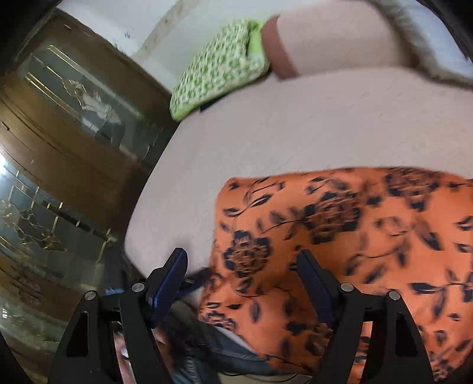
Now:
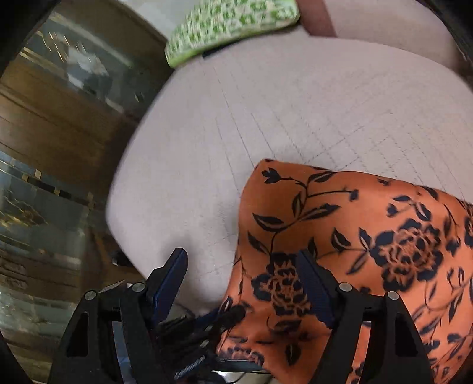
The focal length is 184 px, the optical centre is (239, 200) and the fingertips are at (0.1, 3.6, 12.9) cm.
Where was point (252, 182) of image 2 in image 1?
[223, 193]
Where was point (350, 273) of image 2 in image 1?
[286, 239]
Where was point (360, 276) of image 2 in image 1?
[293, 239]
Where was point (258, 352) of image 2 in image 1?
[232, 319]
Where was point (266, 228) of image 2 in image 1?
[229, 215]
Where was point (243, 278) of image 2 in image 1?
[216, 254]
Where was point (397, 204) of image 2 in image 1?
[314, 185]
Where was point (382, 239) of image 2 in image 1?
[307, 211]
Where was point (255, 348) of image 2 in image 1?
[228, 313]
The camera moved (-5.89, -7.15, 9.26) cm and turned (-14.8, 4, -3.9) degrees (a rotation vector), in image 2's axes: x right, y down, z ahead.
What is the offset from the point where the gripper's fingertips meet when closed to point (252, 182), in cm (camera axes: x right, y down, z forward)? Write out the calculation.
Match in image 1: (223, 193)
Lens distortion: small
With the camera's turn undone = (223, 193) rotated by (14.8, -4, 3.9) degrees = (211, 142)
Parallax in x = 211 − 252 = -41 px
Pixels from centre = 211 − 239 = -28 px
Depth = (focal length × move right − pixels from centre × move ahead) / parallax = (184 × (-5.89) − (-28) × 9.26) / (-41) = (-1083.76 − (-259.28)) / (-41) = -824.48 / (-41) = 20.1 cm
Right of the camera = (x − centre x) × depth / focal length = (252 − 239) × 20.1 / 184 = 1.4 cm
Down from the camera = (y − centre y) × depth / focal length = (182 − 200) × 20.1 / 184 = -2.0 cm
From the fingertips = (right, down, depth) − fingertips = (1.4, -2.0, 20.1) − (0.1, 3.6, 12.9) = (1.3, -5.6, 7.2) cm
Between the fingers? no
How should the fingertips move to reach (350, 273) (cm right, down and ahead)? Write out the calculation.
Match in image 1: (286, 239)
Lens distortion: too large to triangulate
Depth ≈ 12.4 cm
Right of the camera ≈ 9.3 cm
Down from the camera ≈ 6.2 cm
From the fingertips = (right, down, depth) − fingertips = (9.3, 6.2, 12.4) − (0.1, 3.6, 12.9) = (9.2, 2.6, -0.5) cm
Between the fingers? no
